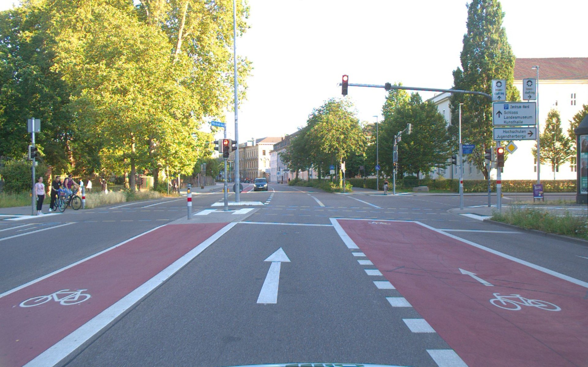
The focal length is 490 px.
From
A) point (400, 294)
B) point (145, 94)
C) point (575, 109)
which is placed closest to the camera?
point (400, 294)

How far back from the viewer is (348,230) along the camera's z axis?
49.6 ft

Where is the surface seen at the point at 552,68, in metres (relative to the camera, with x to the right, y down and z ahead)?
(34.61, -14.69, 67.62)

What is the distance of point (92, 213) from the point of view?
24857 millimetres

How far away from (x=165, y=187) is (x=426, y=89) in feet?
111

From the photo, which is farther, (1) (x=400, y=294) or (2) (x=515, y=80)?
(2) (x=515, y=80)

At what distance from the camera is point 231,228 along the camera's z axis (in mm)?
14689

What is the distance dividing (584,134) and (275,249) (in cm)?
2645

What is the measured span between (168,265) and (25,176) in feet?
131

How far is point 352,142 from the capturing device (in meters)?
54.8

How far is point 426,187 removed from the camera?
53.6 meters

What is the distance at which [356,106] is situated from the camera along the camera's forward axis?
55.7 m

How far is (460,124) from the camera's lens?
177 ft

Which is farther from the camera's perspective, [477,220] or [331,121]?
[331,121]

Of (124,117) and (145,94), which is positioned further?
(145,94)

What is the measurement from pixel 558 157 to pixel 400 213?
37.3m

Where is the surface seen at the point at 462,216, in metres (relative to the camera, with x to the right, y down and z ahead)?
(7.77, 1.61, 23.50)

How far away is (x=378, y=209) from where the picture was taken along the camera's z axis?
26.4 m

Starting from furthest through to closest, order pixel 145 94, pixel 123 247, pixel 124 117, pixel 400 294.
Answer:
pixel 145 94, pixel 124 117, pixel 123 247, pixel 400 294

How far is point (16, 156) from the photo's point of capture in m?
53.7

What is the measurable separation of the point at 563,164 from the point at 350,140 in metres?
31.0

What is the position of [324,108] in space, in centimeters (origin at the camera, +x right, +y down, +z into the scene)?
(337, -889, 6412)

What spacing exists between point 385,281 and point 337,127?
4762 centimetres
